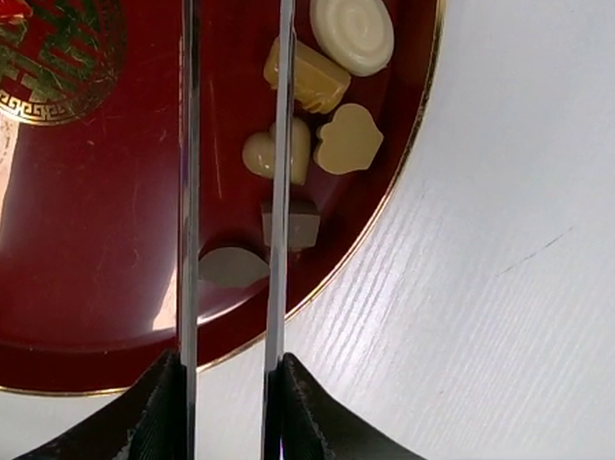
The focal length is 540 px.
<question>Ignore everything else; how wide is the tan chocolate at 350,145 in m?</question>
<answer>about 0.026 meters</answer>
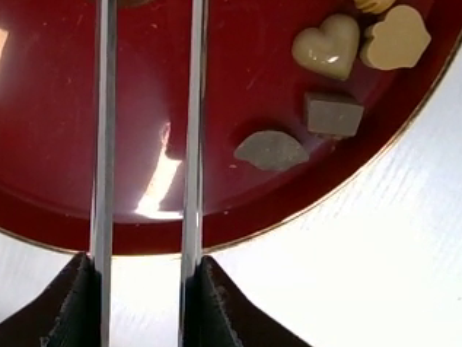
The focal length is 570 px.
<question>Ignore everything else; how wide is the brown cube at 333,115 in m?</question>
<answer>about 0.023 meters</answer>
